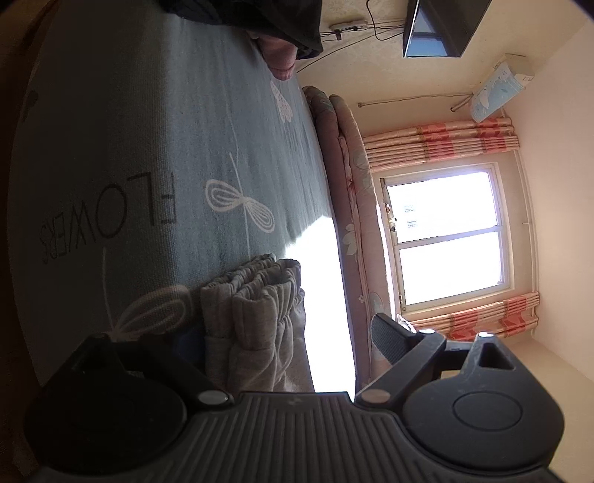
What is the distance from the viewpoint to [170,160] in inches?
4.54

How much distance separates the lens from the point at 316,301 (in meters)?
0.39

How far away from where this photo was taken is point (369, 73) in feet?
5.43

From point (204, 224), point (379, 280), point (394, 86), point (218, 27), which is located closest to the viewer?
point (204, 224)

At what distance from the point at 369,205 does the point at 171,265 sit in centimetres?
107.1

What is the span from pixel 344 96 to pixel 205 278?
7.526ft

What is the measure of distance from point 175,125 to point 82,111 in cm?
5.0

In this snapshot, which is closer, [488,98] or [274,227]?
[274,227]

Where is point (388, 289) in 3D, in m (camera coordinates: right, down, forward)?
(0.393, 0.159, 1.098)

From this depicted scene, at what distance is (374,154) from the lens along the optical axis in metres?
2.38

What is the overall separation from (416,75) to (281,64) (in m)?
2.03

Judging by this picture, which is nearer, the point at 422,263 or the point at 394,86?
the point at 394,86

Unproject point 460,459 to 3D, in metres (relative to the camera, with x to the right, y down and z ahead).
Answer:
(0.032, 0.040, 0.035)

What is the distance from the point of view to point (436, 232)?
257.4 cm

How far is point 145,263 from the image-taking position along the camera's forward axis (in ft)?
0.32

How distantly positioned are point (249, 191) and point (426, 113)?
272.4cm

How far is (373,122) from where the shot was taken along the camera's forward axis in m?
2.31

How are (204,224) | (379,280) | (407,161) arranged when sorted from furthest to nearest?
(407,161)
(379,280)
(204,224)

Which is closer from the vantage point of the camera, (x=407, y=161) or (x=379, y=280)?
(x=379, y=280)

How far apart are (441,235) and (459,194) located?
49.1 centimetres

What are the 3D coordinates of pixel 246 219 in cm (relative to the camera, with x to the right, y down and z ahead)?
(-3.5, -2.3, 20.0)

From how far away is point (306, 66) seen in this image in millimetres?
1479

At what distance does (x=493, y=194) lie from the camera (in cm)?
234.2
